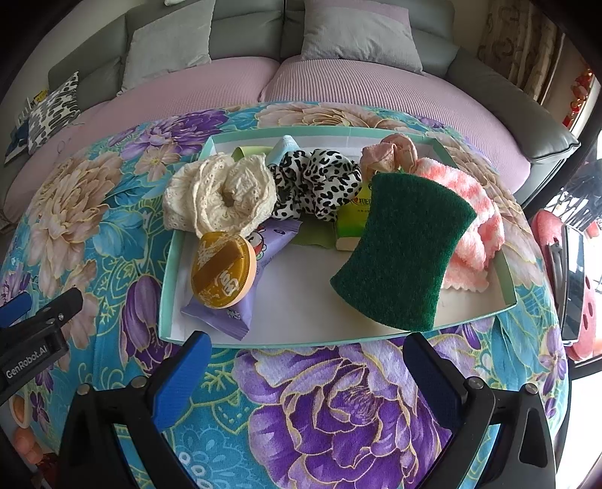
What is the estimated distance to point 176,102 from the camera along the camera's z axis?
1.165ft

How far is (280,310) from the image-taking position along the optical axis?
6.62 inches

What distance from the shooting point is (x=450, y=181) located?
0.155 meters

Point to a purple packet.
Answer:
(243, 303)

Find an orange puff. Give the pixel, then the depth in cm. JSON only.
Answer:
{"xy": [222, 271], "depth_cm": 13.1}

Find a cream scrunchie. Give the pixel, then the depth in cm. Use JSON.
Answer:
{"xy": [220, 196], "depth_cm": 16.6}

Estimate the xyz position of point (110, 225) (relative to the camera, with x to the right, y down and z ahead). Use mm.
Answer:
(-234, -48, 202)

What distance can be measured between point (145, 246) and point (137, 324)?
7.9 centimetres

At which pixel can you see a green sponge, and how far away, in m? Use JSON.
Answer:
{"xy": [405, 252], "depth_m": 0.132}

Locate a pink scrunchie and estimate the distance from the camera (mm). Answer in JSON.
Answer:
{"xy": [391, 151], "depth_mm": 161}

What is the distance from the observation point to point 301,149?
250 millimetres

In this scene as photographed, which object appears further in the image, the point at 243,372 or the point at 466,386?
the point at 243,372

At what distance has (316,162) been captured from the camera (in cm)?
15.3

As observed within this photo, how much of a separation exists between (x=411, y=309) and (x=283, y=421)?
0.371 feet

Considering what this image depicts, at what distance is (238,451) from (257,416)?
0.111 feet

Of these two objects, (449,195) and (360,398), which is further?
(360,398)

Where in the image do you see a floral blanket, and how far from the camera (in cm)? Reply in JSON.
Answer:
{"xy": [320, 406], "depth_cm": 13.9}

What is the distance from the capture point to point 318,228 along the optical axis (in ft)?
0.622

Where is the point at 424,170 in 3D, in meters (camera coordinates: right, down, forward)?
(0.092, -0.073, 0.151)

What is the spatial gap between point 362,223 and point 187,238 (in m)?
0.148

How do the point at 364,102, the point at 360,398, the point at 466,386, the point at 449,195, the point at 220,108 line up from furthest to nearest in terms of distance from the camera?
the point at 364,102 → the point at 220,108 → the point at 360,398 → the point at 449,195 → the point at 466,386

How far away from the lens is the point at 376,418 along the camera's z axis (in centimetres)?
13.4

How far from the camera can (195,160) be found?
248 mm
